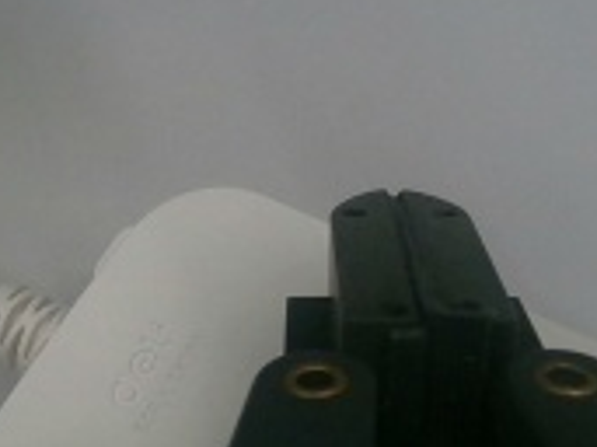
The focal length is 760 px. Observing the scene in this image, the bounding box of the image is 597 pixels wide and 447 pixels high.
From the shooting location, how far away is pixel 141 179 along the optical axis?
0.163 m

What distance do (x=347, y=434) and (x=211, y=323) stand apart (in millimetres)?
54

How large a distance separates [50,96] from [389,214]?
0.109 m

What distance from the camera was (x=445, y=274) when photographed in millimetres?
79

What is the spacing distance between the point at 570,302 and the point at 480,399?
87 millimetres

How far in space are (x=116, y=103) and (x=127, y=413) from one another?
8.9cm

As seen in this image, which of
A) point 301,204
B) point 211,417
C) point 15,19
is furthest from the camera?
point 15,19

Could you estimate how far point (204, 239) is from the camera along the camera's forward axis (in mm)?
121

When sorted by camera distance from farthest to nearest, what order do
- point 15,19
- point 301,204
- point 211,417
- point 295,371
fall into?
point 15,19, point 301,204, point 211,417, point 295,371

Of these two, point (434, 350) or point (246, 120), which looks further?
point (246, 120)

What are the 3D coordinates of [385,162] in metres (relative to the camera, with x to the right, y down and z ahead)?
(0.020, -0.014, 0.169)

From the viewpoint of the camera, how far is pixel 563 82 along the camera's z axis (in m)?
0.185

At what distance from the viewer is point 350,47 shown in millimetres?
187

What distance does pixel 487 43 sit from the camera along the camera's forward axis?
190 mm

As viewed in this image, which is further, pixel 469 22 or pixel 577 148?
pixel 469 22

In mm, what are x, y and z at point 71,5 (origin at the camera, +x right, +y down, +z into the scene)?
(-57, -55, 189)

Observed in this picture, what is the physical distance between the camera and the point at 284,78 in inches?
7.10

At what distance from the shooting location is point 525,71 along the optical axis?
0.186 metres

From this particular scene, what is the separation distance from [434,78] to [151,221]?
90mm

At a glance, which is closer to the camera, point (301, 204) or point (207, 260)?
point (207, 260)

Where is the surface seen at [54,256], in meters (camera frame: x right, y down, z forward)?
(-0.049, 0.007, 0.153)

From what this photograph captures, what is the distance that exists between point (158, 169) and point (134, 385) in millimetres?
67

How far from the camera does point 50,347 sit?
0.110m
